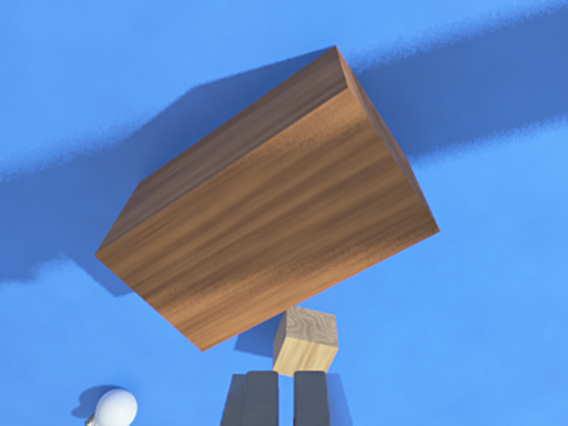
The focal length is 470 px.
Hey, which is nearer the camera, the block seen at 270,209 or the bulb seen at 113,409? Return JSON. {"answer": "block"}
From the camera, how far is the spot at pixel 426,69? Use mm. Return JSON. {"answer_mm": 197}
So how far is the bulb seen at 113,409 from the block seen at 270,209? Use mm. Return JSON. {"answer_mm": 202}
